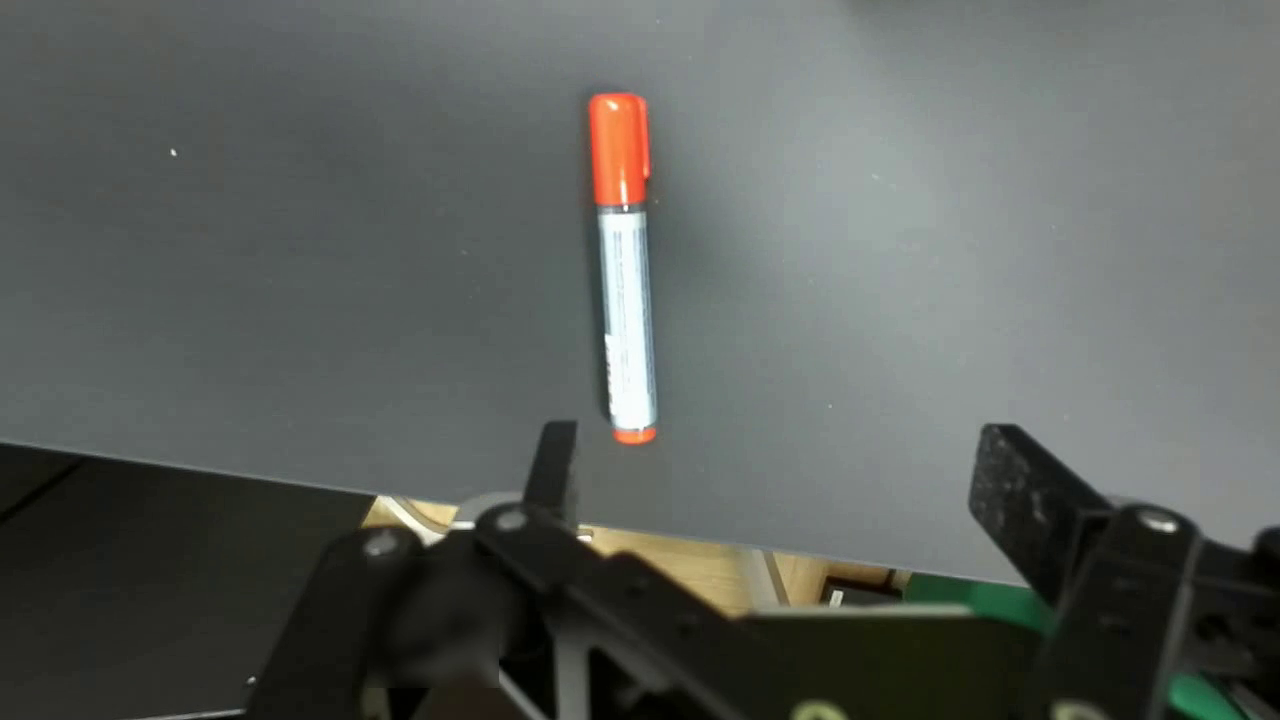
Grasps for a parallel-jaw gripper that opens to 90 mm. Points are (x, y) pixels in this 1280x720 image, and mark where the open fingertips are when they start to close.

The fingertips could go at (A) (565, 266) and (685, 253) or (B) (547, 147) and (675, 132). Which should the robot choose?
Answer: A

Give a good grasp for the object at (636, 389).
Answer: [[575, 278], [677, 275]]

